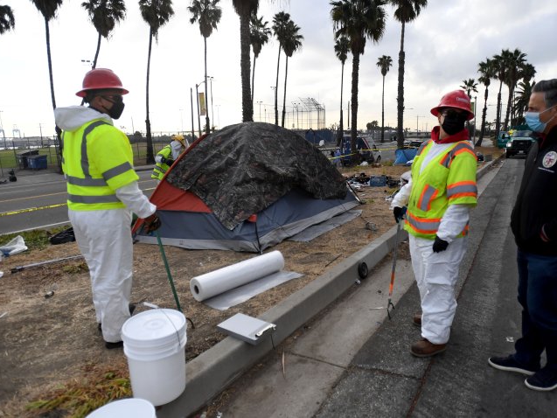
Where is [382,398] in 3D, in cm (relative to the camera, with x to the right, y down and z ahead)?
(70, 127, 262)

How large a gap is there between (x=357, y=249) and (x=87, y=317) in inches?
136

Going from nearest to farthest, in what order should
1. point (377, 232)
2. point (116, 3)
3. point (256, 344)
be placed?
point (256, 344) < point (377, 232) < point (116, 3)

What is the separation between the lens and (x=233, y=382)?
116 inches

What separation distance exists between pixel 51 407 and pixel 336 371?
1860 mm

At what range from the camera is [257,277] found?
4671 mm

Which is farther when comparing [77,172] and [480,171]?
[480,171]

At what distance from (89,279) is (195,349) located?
8.01ft

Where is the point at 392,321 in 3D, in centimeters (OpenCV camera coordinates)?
(108, 106, 369)

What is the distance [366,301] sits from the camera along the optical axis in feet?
13.8

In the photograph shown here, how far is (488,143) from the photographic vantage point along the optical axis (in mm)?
44074

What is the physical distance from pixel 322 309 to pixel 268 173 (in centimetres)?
298

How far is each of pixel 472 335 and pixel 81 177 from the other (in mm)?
3438

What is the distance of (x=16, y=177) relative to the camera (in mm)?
21248

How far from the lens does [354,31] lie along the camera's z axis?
68.7 ft

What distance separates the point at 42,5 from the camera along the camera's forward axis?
21.7 meters

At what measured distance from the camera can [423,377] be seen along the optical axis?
2.80 m

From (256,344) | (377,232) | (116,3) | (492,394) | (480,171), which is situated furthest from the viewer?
(116,3)

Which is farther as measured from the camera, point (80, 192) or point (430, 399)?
point (80, 192)

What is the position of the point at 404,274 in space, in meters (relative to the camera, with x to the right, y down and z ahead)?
(1.59, 0.82, 4.91)

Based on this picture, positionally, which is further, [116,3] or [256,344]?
[116,3]

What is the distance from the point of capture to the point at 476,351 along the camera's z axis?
3075mm

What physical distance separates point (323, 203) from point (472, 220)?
312cm
